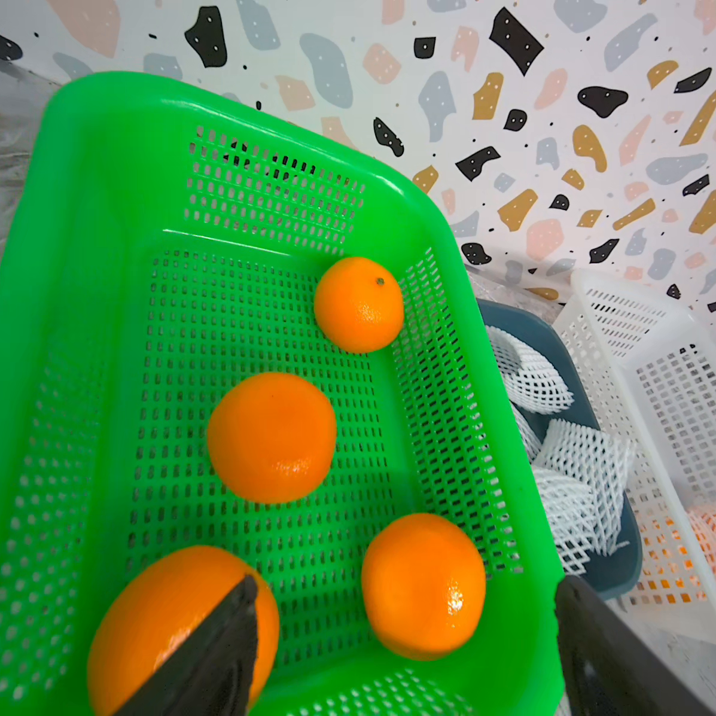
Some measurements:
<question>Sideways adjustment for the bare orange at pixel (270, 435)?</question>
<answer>About 7.3 centimetres left, I think.</answer>
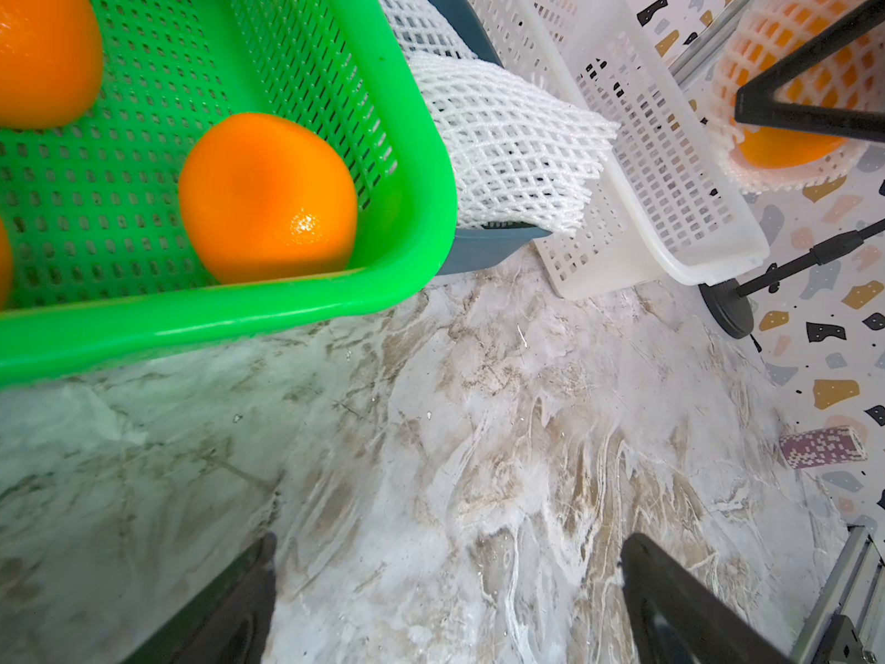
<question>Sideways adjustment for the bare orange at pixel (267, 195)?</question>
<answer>About 6.8 centimetres left, I think.</answer>
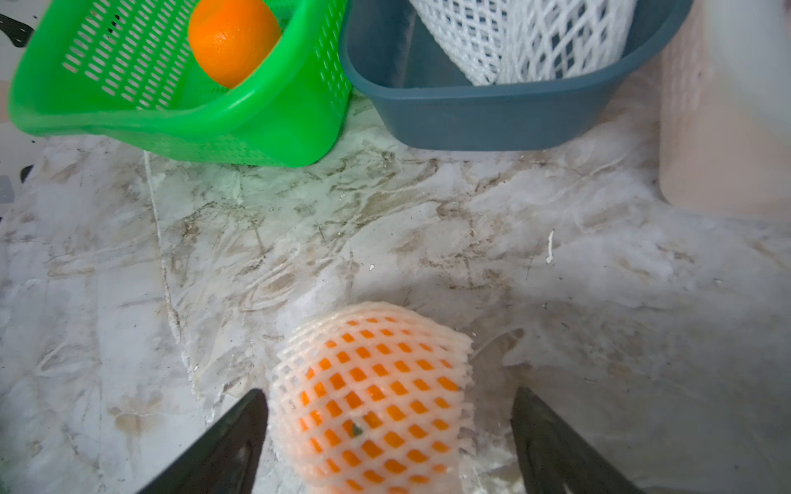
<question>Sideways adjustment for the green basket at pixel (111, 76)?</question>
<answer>About 25.0 centimetres left, I think.</answer>
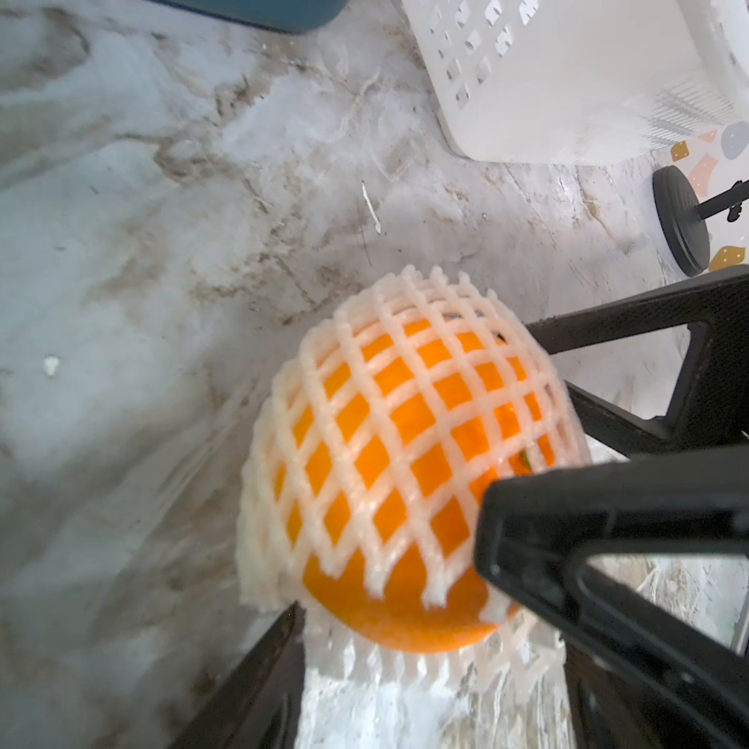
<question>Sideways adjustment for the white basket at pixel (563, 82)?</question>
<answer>About 4.6 centimetres right, I think.</answer>
